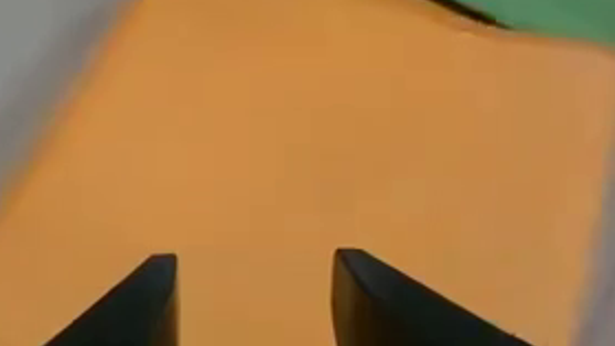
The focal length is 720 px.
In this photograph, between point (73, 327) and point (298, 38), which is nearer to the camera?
point (73, 327)

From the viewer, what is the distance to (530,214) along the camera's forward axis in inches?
8.41

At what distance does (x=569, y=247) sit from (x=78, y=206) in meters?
0.14

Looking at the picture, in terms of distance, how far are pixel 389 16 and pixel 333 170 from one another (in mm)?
66

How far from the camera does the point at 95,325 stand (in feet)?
0.25

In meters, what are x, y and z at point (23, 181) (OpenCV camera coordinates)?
(-0.078, 0.003, 0.187)

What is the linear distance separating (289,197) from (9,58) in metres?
0.10

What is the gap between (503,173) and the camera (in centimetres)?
22.0

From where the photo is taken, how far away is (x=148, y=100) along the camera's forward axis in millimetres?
200

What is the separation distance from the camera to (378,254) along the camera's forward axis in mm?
196

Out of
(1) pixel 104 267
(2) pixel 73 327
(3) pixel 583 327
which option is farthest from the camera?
(3) pixel 583 327

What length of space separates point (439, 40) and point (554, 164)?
0.05m

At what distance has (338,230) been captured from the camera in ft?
0.64

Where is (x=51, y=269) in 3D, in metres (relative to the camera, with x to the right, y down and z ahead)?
(-0.064, 0.024, 0.171)

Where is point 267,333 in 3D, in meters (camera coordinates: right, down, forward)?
(-0.010, 0.040, 0.178)

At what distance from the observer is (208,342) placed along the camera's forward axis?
0.567 ft

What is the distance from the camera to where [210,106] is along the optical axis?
203 millimetres

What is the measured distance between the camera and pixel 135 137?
0.19 m

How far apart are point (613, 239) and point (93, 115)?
0.529 feet

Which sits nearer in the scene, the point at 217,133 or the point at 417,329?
the point at 417,329

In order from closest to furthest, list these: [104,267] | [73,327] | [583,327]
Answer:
[73,327] → [104,267] → [583,327]

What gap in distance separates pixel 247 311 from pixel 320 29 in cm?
9.6
